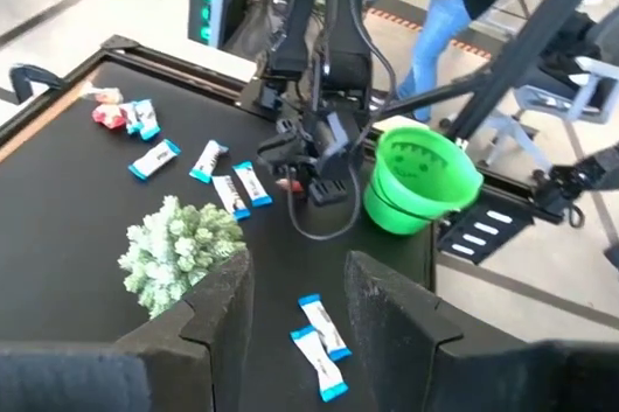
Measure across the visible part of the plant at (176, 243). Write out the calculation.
Real size ≈ 14.9 cm
Edges: (124, 285), (221, 209)
Size in the image = √((221 − 124)² + (285 − 209)²) = 123 px
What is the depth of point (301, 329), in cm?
51.6
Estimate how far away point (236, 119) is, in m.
0.77
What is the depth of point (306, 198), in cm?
67.2
